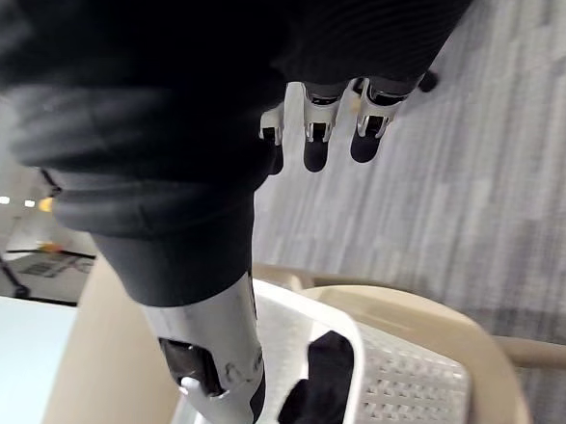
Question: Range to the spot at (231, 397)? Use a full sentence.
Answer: The estimated depth of the spot at (231, 397) from the camera is 71 millimetres.

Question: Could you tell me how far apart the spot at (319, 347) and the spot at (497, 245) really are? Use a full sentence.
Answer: The actual distance between the spot at (319, 347) and the spot at (497, 245) is close to 517 millimetres.

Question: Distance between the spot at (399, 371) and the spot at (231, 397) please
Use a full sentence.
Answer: The distance from the spot at (399, 371) to the spot at (231, 397) is 188 millimetres.

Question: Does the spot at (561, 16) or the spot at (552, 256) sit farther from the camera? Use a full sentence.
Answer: Of the spot at (561, 16) and the spot at (552, 256), the more remote from the camera is the spot at (561, 16).

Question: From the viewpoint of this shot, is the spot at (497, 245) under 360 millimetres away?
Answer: No

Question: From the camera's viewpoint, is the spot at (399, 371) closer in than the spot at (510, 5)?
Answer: Yes

